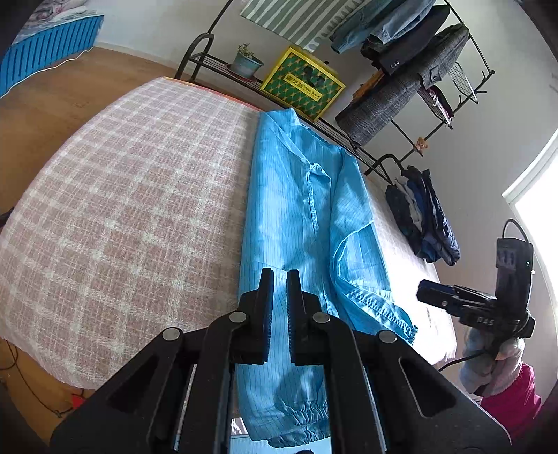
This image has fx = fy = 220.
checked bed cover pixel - 115,217
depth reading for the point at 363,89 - 86.6 cm
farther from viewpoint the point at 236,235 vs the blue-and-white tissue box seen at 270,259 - no blue-and-white tissue box in this image
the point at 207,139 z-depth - 33.9 cm
